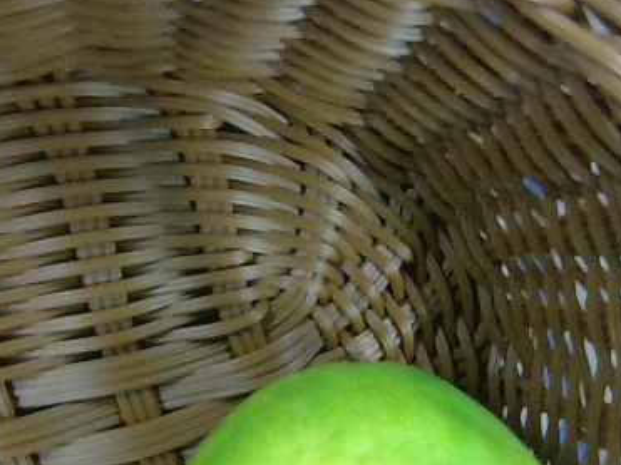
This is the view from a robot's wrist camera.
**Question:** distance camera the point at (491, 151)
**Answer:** 16.7 centimetres

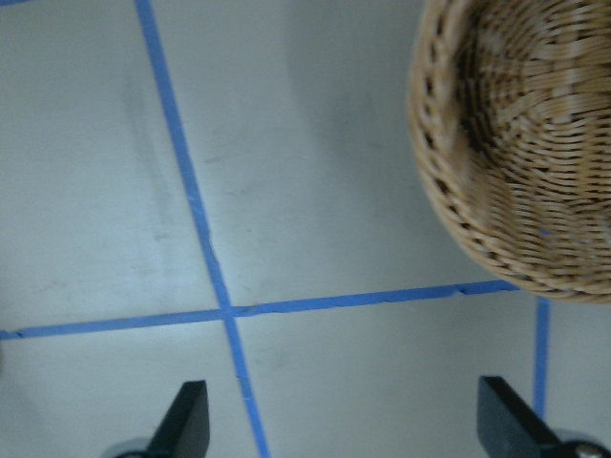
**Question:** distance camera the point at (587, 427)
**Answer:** 36.7 centimetres

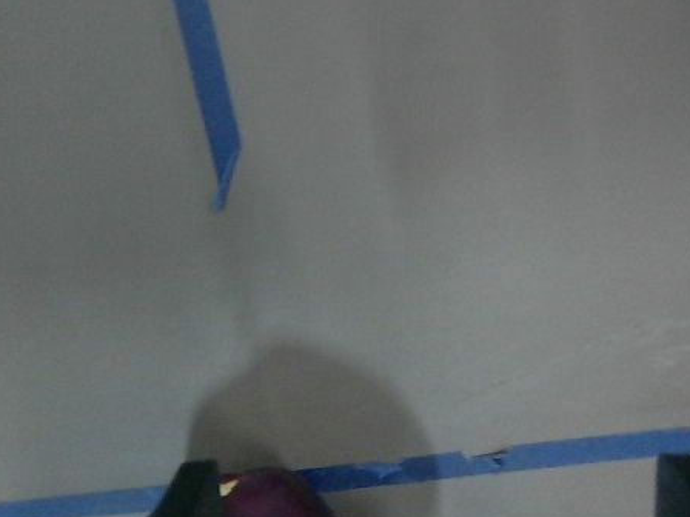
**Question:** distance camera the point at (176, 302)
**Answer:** 23.2 centimetres

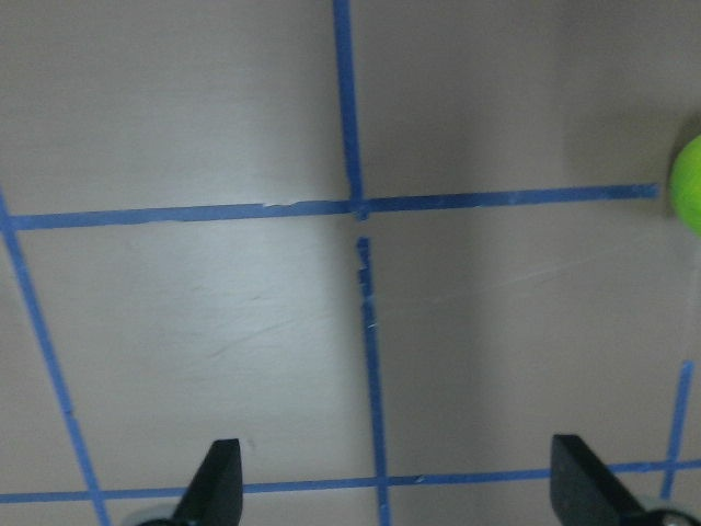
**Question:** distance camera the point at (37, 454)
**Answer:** 40.9 centimetres

